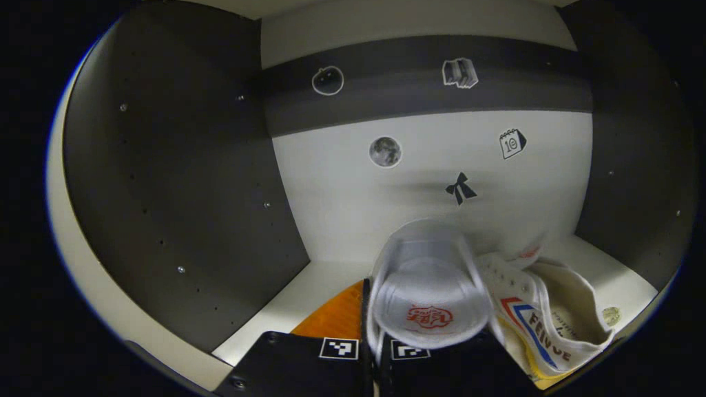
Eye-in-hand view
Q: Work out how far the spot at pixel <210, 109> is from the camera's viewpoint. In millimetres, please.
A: 178 millimeters
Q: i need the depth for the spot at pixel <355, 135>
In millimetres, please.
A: 260 millimeters
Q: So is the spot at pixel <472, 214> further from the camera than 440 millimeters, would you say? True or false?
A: False
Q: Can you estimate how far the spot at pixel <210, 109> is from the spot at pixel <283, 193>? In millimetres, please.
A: 173 millimeters
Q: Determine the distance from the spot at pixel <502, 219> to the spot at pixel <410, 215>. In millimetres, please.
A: 141 millimeters
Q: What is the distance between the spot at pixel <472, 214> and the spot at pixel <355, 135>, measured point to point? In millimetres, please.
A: 200 millimeters
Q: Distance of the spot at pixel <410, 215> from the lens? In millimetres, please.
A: 293 millimeters
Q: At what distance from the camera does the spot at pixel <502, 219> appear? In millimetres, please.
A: 267 millimeters
